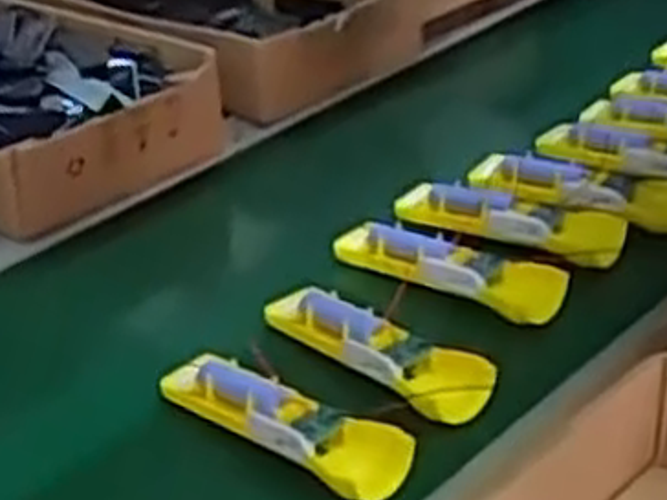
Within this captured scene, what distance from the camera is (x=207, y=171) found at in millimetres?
1032

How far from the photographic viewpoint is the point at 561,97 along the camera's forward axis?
1.270 metres

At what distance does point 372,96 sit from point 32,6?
1.040 feet

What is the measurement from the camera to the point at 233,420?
747mm

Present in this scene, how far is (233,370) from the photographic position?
0.752m

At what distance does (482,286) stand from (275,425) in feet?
0.636

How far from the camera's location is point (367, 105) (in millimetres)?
1167

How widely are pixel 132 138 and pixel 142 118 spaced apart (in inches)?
0.66

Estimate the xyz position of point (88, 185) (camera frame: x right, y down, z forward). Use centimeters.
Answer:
(-18.4, -4.8, 96.3)

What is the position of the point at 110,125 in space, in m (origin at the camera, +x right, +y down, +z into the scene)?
(-0.163, -0.091, 0.941)

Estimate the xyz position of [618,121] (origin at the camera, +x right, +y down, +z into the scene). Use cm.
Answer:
(21.8, -9.9, 103.1)

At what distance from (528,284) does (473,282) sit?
0.111 ft

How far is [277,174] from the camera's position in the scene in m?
1.063

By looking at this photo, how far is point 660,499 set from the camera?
2.215 feet

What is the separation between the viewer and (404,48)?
1177 millimetres

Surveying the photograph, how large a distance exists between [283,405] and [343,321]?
0.096 metres

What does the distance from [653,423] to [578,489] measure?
0.051 metres

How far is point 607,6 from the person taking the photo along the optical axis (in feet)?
4.231
